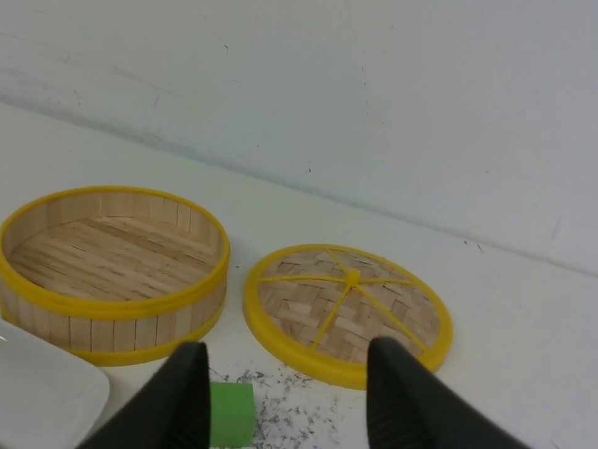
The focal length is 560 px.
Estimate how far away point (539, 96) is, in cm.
67.4
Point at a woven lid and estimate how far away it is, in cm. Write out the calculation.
Location: (331, 297)
Edge pixels: (247, 281), (445, 352)
Span in pixels = sqrt((445 - 247)^2 + (352 - 281)^2) = 210 px
Physical span ≈ 21.1 cm
Distance = focal length * physical span / span in pixels = 560 * 21.1 / 210 = 56.3 cm
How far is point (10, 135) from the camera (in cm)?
88.4
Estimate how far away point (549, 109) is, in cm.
67.6
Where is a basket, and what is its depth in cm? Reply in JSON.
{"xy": [112, 254], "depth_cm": 59.9}
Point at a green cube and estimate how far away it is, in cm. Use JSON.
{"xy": [234, 418], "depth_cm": 43.1}
